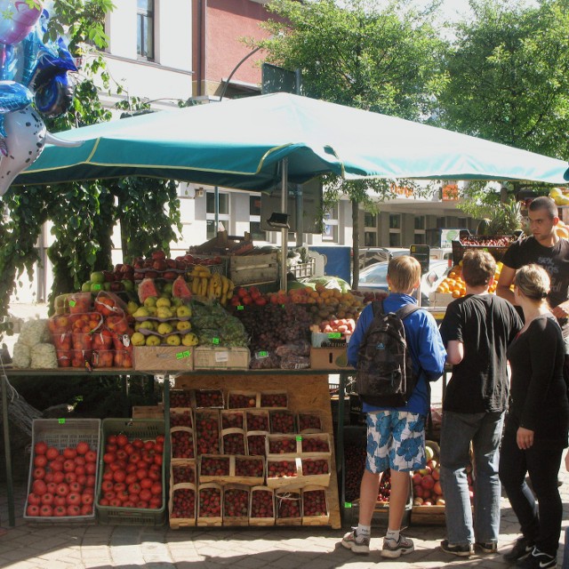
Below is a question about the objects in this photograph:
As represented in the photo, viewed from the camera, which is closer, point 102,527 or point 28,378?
point 102,527

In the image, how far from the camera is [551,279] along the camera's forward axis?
5.48 m

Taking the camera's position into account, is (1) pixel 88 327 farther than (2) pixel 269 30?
No

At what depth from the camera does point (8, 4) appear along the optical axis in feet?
15.1

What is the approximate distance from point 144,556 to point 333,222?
25652 millimetres

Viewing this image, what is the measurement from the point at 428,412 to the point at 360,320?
26.9 inches

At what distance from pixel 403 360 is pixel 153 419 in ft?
7.36

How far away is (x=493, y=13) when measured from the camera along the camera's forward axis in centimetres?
1758

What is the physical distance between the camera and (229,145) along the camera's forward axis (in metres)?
4.66

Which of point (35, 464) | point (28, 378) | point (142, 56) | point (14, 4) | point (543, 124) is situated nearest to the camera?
point (14, 4)

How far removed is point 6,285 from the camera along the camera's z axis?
7879 millimetres

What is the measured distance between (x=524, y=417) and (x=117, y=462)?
2.92 metres

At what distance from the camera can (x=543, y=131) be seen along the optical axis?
54.0ft

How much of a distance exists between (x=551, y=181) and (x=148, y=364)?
3.30 meters

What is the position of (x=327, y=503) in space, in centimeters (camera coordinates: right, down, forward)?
(30, 151, 520)

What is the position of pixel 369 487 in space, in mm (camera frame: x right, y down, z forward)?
(524, 1254, 4664)

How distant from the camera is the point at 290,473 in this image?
17.4 ft

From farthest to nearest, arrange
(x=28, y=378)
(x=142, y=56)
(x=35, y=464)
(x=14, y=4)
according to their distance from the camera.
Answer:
1. (x=142, y=56)
2. (x=28, y=378)
3. (x=35, y=464)
4. (x=14, y=4)

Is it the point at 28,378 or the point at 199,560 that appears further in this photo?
the point at 28,378

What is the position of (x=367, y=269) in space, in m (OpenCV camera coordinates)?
(2.16, -0.38, 19.67)

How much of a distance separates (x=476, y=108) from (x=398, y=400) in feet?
44.5

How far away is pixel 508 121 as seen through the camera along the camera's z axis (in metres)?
16.8

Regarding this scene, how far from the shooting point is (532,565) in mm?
4344
